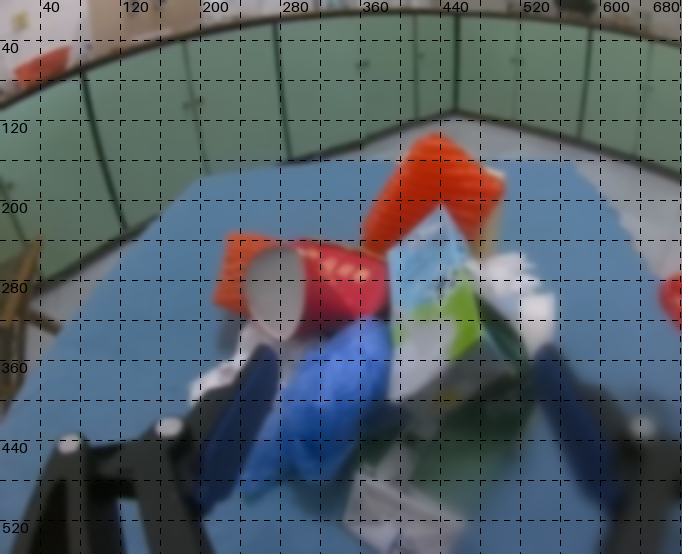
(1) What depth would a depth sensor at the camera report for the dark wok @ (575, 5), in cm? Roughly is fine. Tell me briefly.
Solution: 154 centimeters, roughly.
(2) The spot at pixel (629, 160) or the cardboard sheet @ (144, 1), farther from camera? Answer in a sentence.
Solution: It would be the spot at pixel (629, 160).
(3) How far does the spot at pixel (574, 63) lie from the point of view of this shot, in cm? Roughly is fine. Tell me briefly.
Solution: 163 centimeters from the camera.
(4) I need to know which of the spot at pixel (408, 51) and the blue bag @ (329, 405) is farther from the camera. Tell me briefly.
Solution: The spot at pixel (408, 51), by depth.
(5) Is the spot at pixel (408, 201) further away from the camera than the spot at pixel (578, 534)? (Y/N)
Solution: Y.
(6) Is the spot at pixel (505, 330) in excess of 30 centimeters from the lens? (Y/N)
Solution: N.
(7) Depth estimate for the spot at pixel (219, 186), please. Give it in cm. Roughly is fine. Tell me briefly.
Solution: Looks like 51 centimeters.
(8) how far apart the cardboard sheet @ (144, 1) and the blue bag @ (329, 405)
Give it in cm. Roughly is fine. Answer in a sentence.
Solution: That's roughly 184 centimeters.
